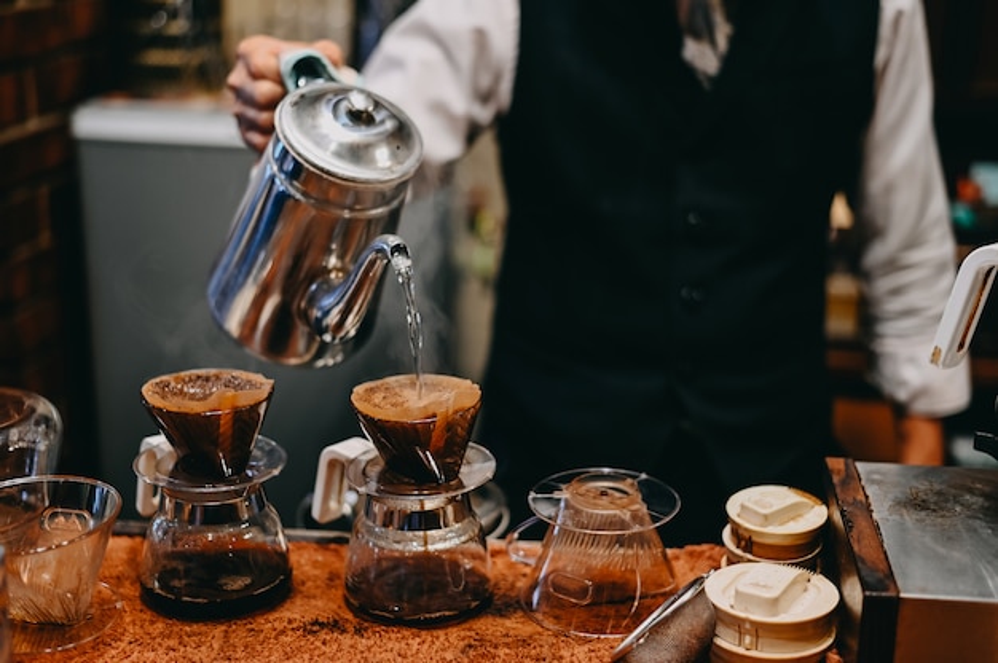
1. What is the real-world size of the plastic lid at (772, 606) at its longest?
0.3 feet
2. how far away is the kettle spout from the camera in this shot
4.9 feet
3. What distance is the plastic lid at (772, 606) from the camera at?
4.4 feet
